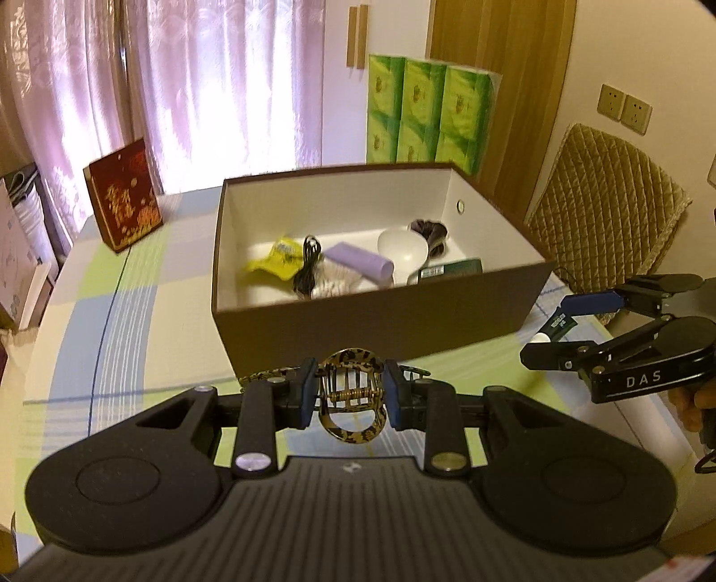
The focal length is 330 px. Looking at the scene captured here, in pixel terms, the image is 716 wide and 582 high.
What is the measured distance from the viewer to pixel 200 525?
4.0 centimetres

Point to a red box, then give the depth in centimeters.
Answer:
[122, 195], 41.3 centimeters

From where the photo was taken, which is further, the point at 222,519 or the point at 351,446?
the point at 351,446

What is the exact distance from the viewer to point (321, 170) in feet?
1.427

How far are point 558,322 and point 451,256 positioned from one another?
0.280 metres

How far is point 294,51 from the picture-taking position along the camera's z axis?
113.0 cm

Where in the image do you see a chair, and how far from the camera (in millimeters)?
[612,210], 656 millimeters

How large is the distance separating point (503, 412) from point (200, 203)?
62.5 cm

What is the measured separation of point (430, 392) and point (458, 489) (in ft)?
0.150

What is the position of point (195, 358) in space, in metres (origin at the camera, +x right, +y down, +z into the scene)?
(-0.174, 0.082, 0.337)

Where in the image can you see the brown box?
(381, 326)

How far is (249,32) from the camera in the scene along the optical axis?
102.5 centimetres

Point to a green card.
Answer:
(453, 269)

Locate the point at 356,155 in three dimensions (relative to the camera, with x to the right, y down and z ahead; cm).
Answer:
(1.8, -46.8, 114.4)

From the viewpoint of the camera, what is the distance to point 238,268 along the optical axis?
1.453ft

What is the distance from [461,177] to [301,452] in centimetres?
42.2

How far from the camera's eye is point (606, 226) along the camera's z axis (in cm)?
68.1

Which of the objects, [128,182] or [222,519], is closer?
[222,519]

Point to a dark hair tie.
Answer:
(429, 233)

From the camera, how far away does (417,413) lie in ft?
0.326

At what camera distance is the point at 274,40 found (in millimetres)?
1074

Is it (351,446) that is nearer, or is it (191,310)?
(351,446)

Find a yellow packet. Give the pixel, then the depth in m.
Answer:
(279, 259), 0.428 m
